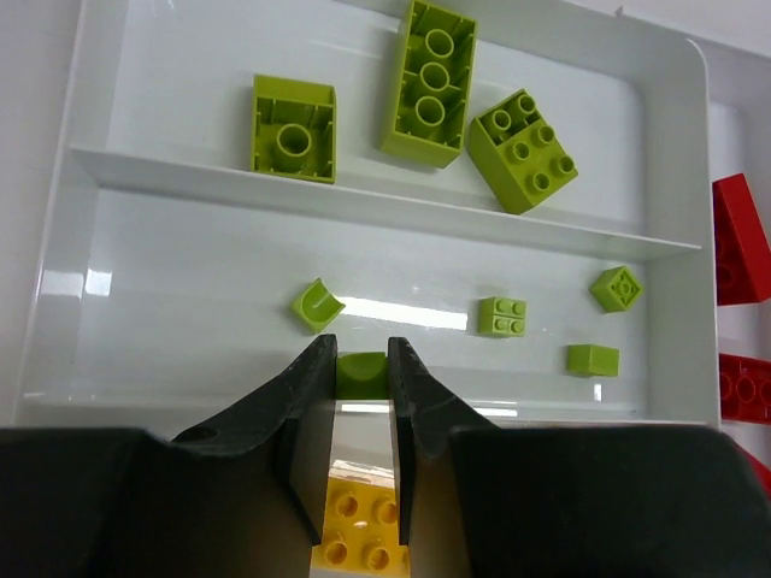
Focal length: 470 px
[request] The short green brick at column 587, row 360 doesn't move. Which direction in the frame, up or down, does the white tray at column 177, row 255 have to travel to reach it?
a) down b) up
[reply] a
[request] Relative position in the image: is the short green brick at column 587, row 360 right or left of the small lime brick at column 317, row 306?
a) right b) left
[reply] a
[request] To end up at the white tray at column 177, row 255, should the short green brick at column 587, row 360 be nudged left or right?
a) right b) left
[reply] b
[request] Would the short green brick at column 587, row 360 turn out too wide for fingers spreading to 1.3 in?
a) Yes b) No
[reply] b
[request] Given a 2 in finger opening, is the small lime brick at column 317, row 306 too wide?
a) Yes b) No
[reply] b
